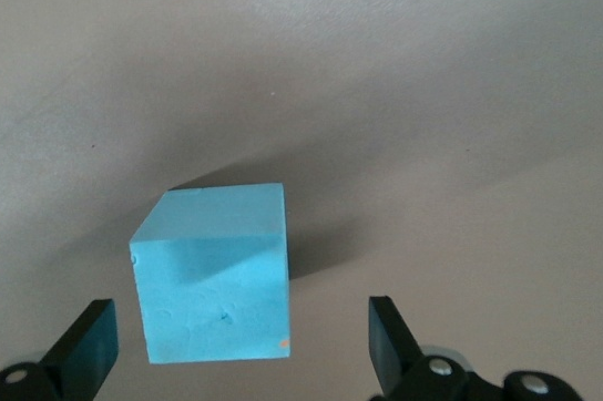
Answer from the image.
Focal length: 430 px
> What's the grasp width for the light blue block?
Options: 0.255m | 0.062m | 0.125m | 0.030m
0.062m
